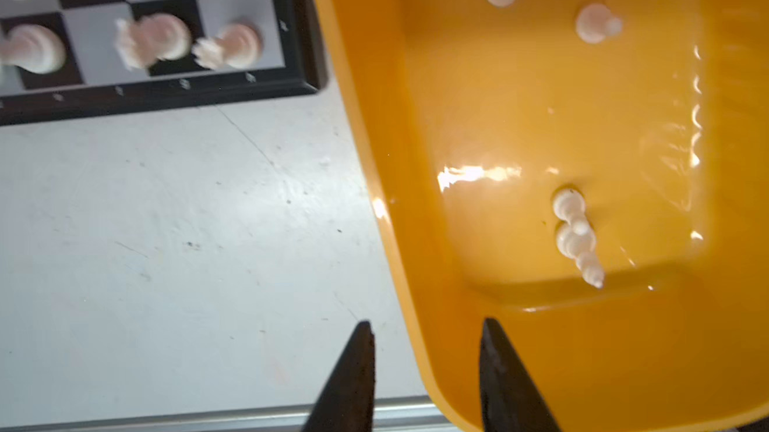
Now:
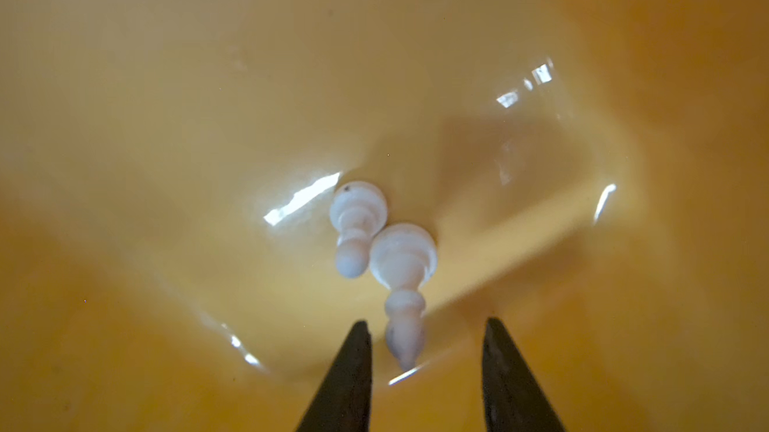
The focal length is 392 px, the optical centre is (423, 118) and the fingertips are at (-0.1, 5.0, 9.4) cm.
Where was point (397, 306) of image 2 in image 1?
[589, 259]
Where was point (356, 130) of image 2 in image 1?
[586, 163]
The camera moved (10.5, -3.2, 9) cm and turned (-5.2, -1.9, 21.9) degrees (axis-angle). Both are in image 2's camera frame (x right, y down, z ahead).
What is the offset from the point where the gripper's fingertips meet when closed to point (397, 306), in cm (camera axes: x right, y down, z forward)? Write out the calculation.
In image 1: (589, 259)
Lens distortion: small
Without the rotation = (589, 259) rotated by (5.2, 1.9, -21.9) degrees = (635, 149)
Disparity in x = 635 − 397 = 238 px
Pixels from centre = 635 − 423 = 212 px
Depth = (focal length × move right − pixels from centre × move ahead) / disparity = (392 × 10.5 − 212 × 9) / 238 = (4116 − 1908) / 238 = 2208 / 238 = 9.3 cm
Right of the camera ≈ -0.6 cm
Down from the camera ≈ 4.2 cm
From the fingertips = (right, down, depth) − fingertips = (-0.6, 4.2, 9.3) − (-0.1, 5.0, 9.4) = (-0.5, -0.8, -0.1) cm
Between the fingers? yes
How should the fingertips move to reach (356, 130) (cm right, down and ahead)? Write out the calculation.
In image 1: (586, 163)
Lens distortion: small
Without the rotation = (586, 163) rotated by (5.2, 1.9, -21.9) degrees = (600, 61)
Disparity in x = 600 − 356 = 244 px
Pixels from centre = 600 − 423 = 177 px
Depth = (focal length × move right − pixels from centre × move ahead) / disparity = (392 × 10.5 − 177 × 9) / 244 = (4116 − 1593) / 244 = 2523 / 244 = 10.3 cm
Right of the camera = (x − centre x) × depth / focal length = (356 − 423) × 10.3 / 392 = -1.8 cm
Down from the camera = (y − centre y) × depth / focal length = (130 − 118) × 10.3 / 392 = 0.3 cm
From the fingertips = (right, down, depth) − fingertips = (-1.8, 0.3, 10.3) − (-0.1, 5.0, 9.4) = (-1.7, -4.7, 0.9) cm
Between the fingers? no
